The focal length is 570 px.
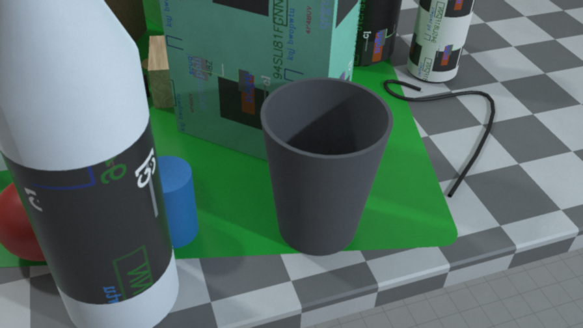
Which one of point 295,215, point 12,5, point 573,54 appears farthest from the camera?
point 573,54

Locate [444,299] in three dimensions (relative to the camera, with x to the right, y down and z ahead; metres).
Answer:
(0.317, 0.281, 1.185)

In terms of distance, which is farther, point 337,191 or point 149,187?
point 337,191

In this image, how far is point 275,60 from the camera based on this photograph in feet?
1.41

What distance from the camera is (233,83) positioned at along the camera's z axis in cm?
46.1

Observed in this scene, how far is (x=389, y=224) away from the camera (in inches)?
17.71

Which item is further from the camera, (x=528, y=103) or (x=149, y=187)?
(x=528, y=103)

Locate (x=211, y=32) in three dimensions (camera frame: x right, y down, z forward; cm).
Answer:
(-6.2, -10.1, 43.8)

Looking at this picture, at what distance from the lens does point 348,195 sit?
1.227 ft

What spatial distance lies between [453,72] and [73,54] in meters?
0.44

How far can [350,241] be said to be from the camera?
432 millimetres

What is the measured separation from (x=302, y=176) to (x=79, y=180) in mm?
138

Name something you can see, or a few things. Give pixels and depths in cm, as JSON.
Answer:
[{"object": "cup", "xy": [319, 182], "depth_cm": 35.9}]

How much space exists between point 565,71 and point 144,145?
0.51 m

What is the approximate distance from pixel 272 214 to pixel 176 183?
0.303ft

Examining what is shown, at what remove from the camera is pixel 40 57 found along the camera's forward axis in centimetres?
23.8

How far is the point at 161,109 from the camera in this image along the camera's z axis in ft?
1.81

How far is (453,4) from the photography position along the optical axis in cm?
53.4
